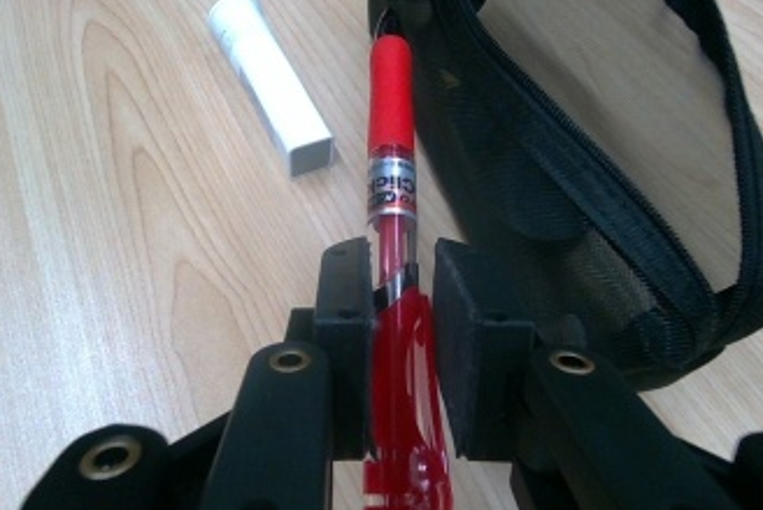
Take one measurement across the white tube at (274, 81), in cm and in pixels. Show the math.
Physical span ≈ 1.9 cm
Opposite edges: (253, 93), (293, 71)
Span in pixels = sqrt((293 - 253)^2 + (93 - 71)^2) = 46 px
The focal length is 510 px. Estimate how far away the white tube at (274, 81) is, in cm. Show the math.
Depth = focal length * physical span / span in pixels = 510 * 1.9 / 46 = 21.1 cm
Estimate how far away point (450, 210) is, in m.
0.206
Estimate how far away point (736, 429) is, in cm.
17.0
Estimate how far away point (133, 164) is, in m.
0.206
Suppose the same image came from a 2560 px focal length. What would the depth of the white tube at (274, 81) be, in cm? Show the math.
Depth = focal length * physical span / span in pixels = 2560 * 1.9 / 46 = 105.7 cm
